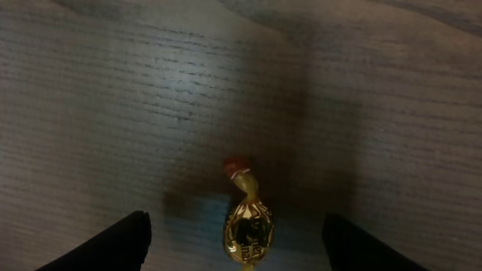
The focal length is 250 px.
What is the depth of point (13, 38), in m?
0.10
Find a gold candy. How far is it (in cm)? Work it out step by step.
Location: (247, 226)
Opposite edges: (229, 213), (271, 214)
Apparent size = √((271 - 229)² + (214 - 213)²) = 42 px
Real size ≈ 1.7 cm
Depth = focal length · real size / apparent size = 250 · 1.7 / 42 = 10.1 cm
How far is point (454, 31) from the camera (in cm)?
9.0
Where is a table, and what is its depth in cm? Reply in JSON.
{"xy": [113, 90], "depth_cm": 10.3}
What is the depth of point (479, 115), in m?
0.10
